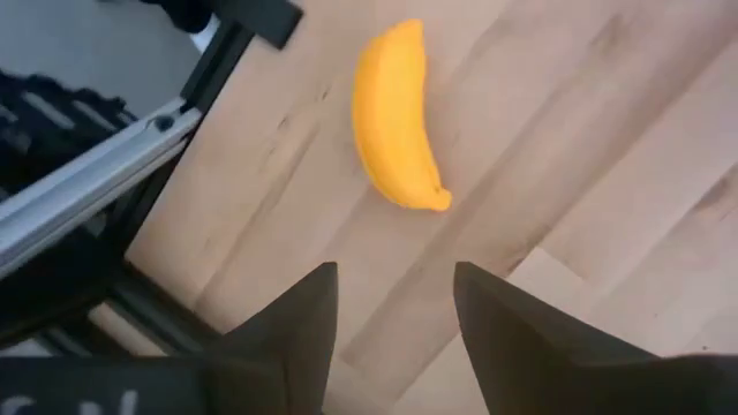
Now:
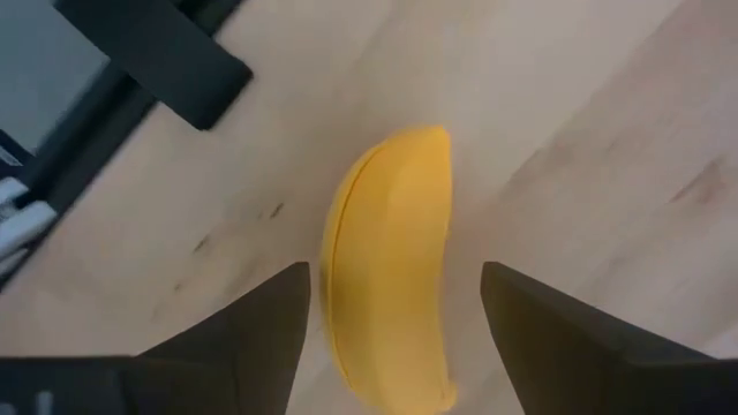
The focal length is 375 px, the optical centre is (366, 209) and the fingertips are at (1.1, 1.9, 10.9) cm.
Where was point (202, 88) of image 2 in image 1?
[276, 23]
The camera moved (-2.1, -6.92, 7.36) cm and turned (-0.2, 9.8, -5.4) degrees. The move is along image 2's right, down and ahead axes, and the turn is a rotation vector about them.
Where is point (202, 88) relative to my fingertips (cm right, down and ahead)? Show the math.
Same point in image 1: (276, 23)
Lens distortion: small
Corrected for the turn = (276, 23) rotated by (0.2, -9.8, 5.4) degrees = (224, 0)
Disparity in y = 0 - 88 = -88 px
Pixels from centre = 0 - 209 = -209 px
Depth = (focal length * move down - pixels from centre * move ahead) / disparity = (375 * (-6.92) - (-209) * 7.36) / (-88) = (-2595 - (-1538.24)) / (-88) = -1056.76 / (-88) = 12.0 cm
Right of the camera = (x - centre x) * depth / focal length = (202 - 366) * 12.0 / 375 = -5.2 cm
Down from the camera = (y - centre y) * depth / focal length = (88 - 209) * 12.0 / 375 = -3.9 cm
From the fingertips = (right, down, depth) - fingertips = (-5.2, -3.9, 12.0) - (1.1, 1.9, 10.9) = (-6.3, -5.8, 1.1) cm
Would the fingertips close on that exact spot? no
